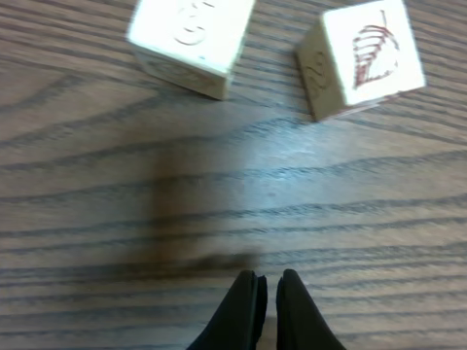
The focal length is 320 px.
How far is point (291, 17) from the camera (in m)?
0.129
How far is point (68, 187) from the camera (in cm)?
11.4
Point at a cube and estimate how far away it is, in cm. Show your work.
Location: (360, 64)
Edge pixels: (301, 72), (414, 41)
Apparent size = sqrt((414 - 301)**2 + (72 - 41)**2) = 117 px
Actual size ~ 4.0 cm
Depth = focal length * actual size / apparent size = 320 * 4.0 / 117 = 10.9 cm
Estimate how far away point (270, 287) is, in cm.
12.4
